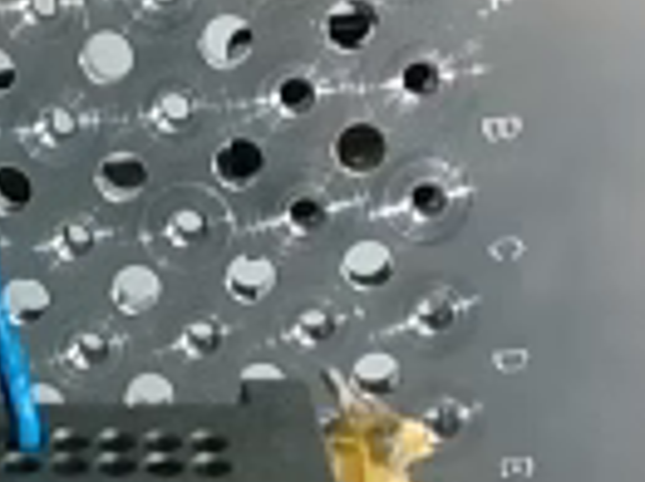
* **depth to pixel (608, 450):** 27.0 centimetres
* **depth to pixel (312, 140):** 25.4 centimetres
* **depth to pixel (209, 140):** 25.2 centimetres
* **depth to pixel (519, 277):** 26.1 centimetres
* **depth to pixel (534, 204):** 25.8 centimetres
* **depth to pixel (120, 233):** 25.6 centimetres
